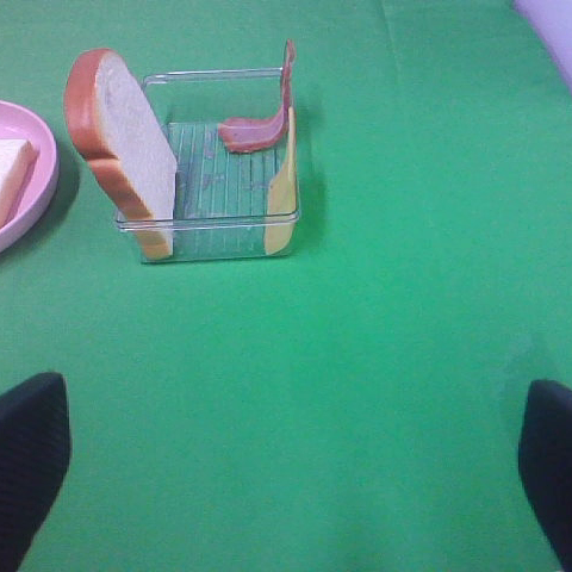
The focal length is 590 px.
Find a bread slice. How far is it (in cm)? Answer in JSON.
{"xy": [112, 124], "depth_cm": 39.0}
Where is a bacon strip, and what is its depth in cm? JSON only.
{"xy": [244, 134], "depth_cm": 54.0}
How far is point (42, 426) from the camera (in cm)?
10.6
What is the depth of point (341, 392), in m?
0.38
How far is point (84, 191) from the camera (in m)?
0.51
